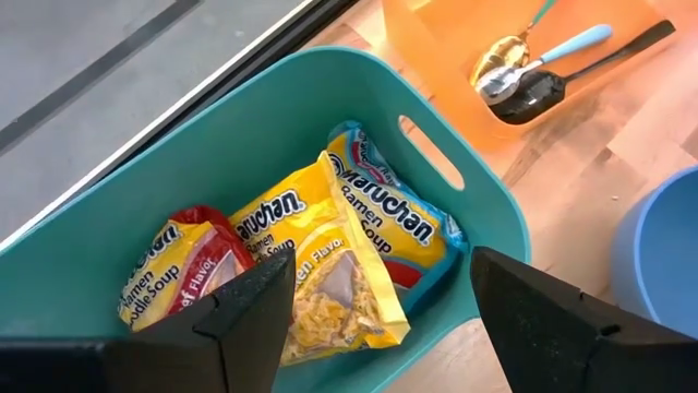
Is the teal bin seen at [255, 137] right of the gripper or left of it?
Left.
How close are the fingertips to the metal spoon seen at [497, 85], distance-wise (cm)?
26.8 centimetres.
How far are the fingers' ends from the snack bag seen at [301, 217] (cm)?
11.4 centimetres.
The teal bin: how far in front of the fingers, along the direction the hand points (cm)?
14.0 centimetres.
